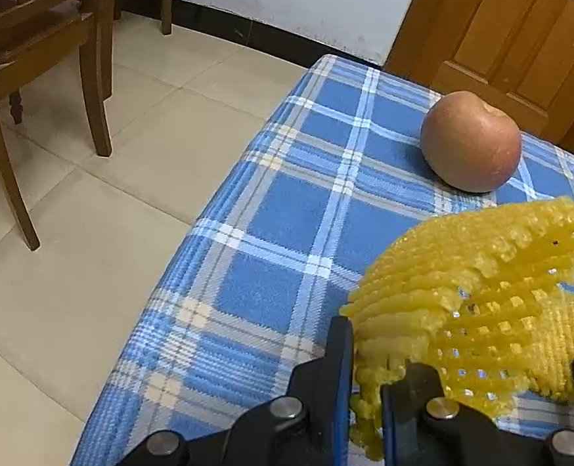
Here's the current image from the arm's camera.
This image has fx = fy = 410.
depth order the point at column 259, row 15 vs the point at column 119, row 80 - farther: the point at column 259, row 15
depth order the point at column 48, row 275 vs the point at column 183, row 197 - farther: the point at column 183, row 197
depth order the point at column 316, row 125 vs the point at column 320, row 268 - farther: the point at column 316, row 125
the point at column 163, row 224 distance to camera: 934 millimetres
